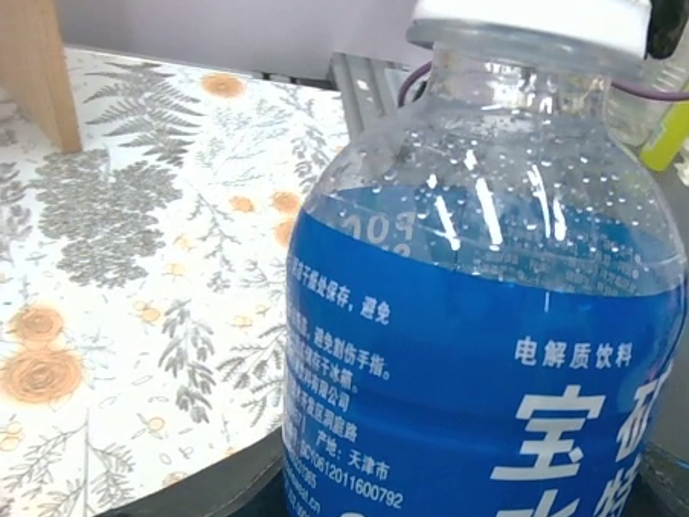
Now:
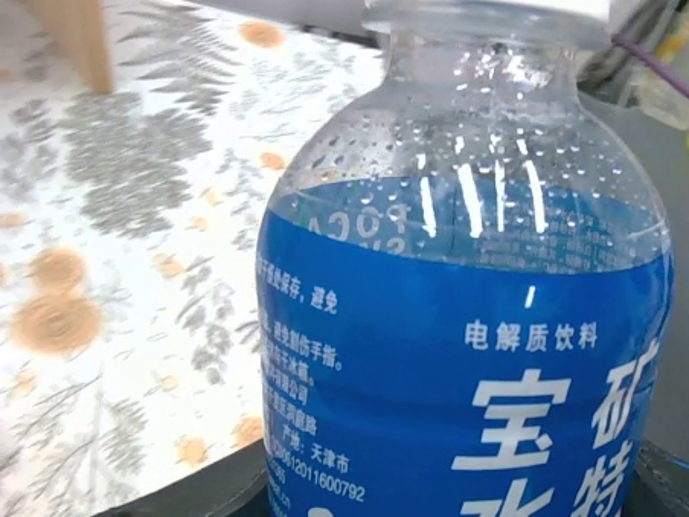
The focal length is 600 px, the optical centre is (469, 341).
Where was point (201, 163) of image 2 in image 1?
[173, 211]
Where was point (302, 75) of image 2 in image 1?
[265, 120]
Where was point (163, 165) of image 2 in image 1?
[136, 216]
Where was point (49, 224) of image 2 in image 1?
[28, 281]
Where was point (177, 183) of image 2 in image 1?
[150, 232]
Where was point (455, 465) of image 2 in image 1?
moved
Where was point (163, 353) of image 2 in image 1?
[148, 395]
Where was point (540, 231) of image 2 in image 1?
moved
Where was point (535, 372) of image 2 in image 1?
moved
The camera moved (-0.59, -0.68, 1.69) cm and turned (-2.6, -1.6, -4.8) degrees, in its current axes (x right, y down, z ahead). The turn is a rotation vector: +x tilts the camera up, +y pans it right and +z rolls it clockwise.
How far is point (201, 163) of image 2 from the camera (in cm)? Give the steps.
Same point in image 1: (173, 211)
Lens distortion: small
Without the rotation = (173, 211) rotated by (2.6, 1.6, 4.8) degrees = (203, 160)
Parallax in y = 160 − 163 = -3 px, too small to triangulate
Estimated depth ≈ 47.3 cm
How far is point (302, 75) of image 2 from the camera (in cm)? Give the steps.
Same point in image 1: (265, 120)
Lens distortion: small
Without the rotation = (265, 120) rotated by (2.6, 1.6, 4.8) degrees = (300, 75)
Parallax in x = 300 − 302 = -2 px, too small to triangulate
Estimated depth ≈ 57.3 cm
